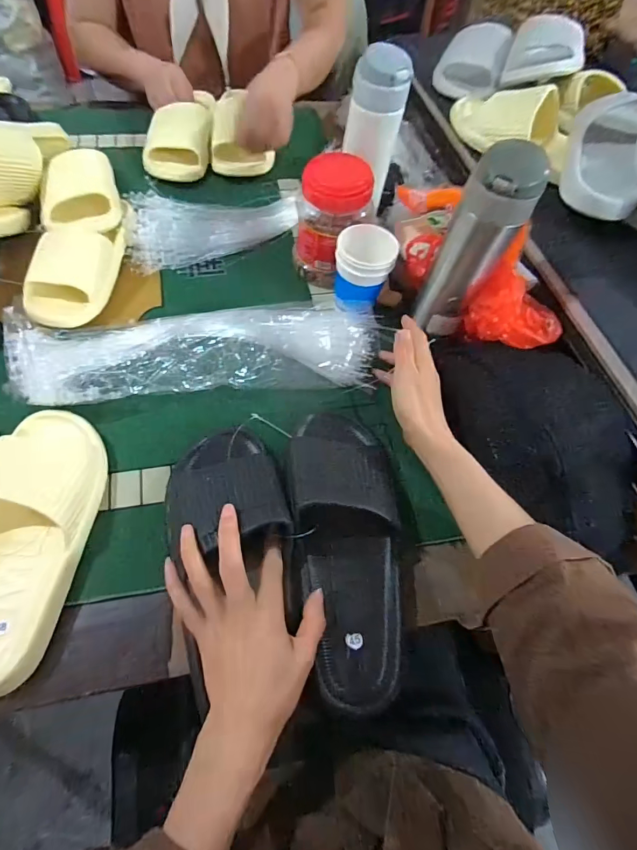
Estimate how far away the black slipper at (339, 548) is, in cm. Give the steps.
Edges: (341, 417), (355, 718)
Actual size across the line of sight ≈ 27.9 cm
Apparent size = sqrt((355 - 341)^2 + (718 - 417)^2) = 301 px
Focal length ≈ 430 px
Distance = focal length * actual size / apparent size = 430 * 27.9 / 301 = 39.9 cm
